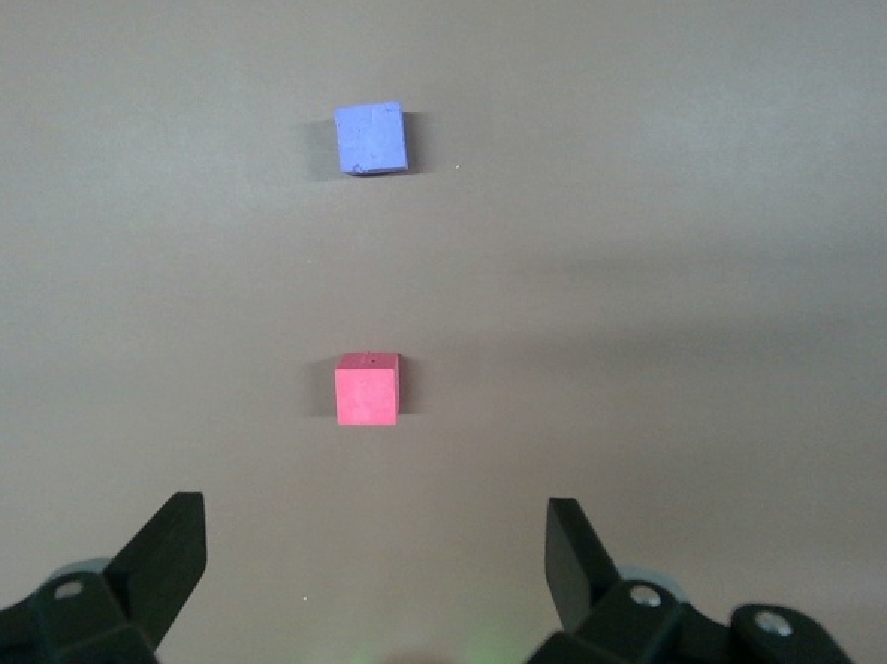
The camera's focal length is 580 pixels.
What's the straight-line gap from fingertip to the purple-blue cube at 370,129?
Around 43.3 centimeters.

Relative to the gripper, is the pink cube at 367,376 on the left? True or false?
True.

I'd like the distance from the camera to the pink cube at 367,376.
Around 57.8 centimeters.

